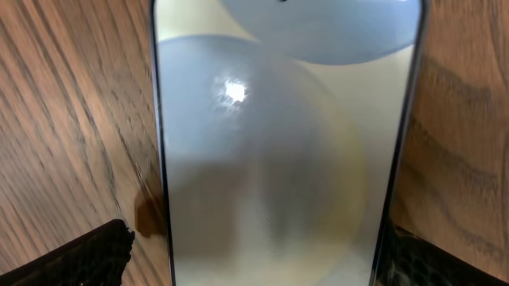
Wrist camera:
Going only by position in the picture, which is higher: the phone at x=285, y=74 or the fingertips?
The phone at x=285, y=74 is higher in the picture.
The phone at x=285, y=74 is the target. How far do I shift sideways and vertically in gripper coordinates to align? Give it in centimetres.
Move the gripper 1.0 cm right and 5.6 cm up.
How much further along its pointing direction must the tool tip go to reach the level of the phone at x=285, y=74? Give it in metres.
0.012 m more.
